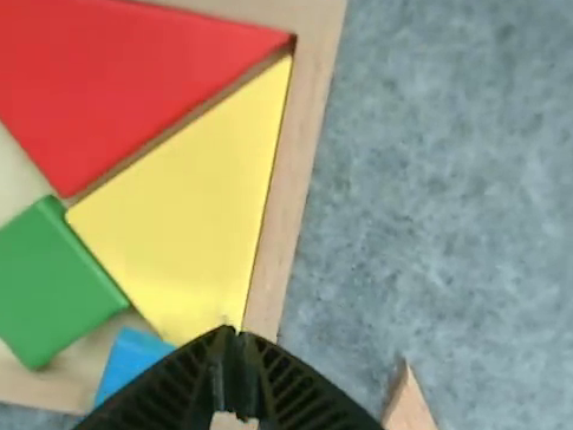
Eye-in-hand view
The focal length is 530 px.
Camera-to-spot at (246, 262) range?
Answer:
About 136 millimeters.
From where this photo was taken, how far away is the yellow triangle at (193, 220)?
Answer:
About 133 millimeters.
Estimate how far the yellow triangle at (193, 220) lies from the spot at (15, 235) in the physical scene.
Answer:
About 45 millimeters.
Let me know whether the spot at (157, 199) is farther from the camera than 70 millimeters. Yes or no?
Answer:
Yes.
Distance between the spot at (547, 144) and the spot at (453, 110) please
Answer:
About 26 millimeters.
Between the spot at (246, 262) and the spot at (25, 312), how far is it?
Answer:
About 59 millimeters.
How far into the scene is the spot at (80, 238), counting from the camera?
Answer:
About 134 millimeters.
